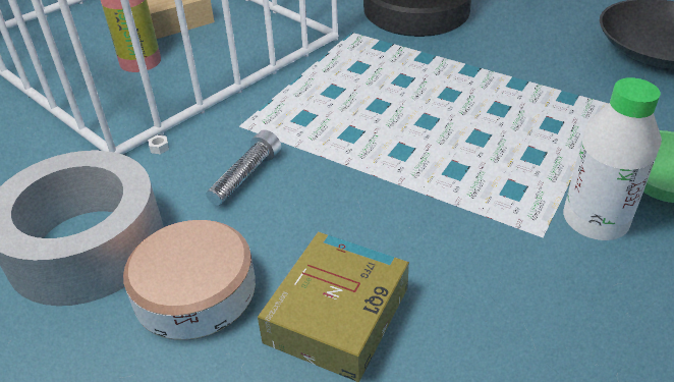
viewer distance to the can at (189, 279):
17.0 inches
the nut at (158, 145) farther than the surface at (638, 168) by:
5.6 inches
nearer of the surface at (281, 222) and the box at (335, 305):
The box at (335, 305)
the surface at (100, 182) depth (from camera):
20.2 inches
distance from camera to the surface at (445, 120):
24.1 inches
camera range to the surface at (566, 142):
22.9 inches
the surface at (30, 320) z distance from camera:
18.0 inches
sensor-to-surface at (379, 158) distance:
22.6 inches
